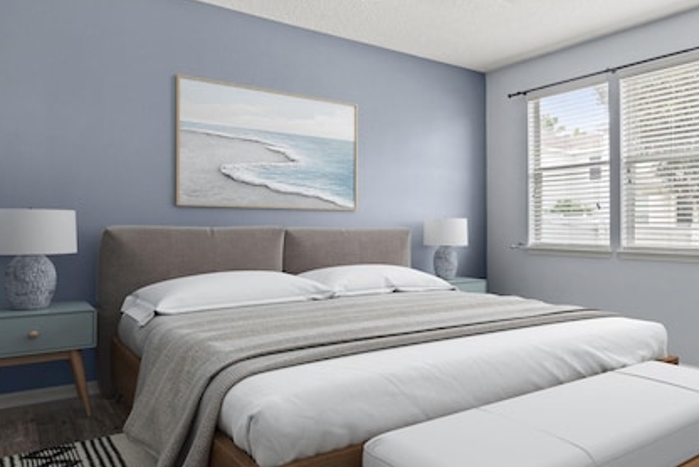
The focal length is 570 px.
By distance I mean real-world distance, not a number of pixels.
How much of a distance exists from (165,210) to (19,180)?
791mm

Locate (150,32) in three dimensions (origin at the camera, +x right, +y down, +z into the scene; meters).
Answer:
(-1.25, -1.28, 3.77)

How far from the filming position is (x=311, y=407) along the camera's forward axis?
174 cm

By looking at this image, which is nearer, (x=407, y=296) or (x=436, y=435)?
(x=436, y=435)

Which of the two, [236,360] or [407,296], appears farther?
[407,296]

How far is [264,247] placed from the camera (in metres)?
3.99

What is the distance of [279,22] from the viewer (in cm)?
422

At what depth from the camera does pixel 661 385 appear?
2028mm

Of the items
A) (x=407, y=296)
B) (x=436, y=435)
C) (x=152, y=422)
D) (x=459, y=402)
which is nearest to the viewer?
(x=436, y=435)

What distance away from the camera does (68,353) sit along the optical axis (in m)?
3.28

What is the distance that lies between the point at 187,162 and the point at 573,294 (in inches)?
122

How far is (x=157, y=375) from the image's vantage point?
2.46 meters

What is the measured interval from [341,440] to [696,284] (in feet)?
9.90

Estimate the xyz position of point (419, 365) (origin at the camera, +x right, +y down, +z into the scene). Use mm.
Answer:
(245, 453, 1982)

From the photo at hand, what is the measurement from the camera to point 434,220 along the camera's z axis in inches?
184

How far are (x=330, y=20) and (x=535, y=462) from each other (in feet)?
11.5

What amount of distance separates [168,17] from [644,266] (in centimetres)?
369

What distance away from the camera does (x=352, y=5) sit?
3.85 meters

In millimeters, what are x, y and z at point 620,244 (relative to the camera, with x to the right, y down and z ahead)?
(2062, 86, 4146)

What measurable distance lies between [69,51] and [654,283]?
4.09 meters

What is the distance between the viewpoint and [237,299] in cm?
327

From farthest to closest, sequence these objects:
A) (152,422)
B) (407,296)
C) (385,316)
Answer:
(407,296) → (385,316) → (152,422)
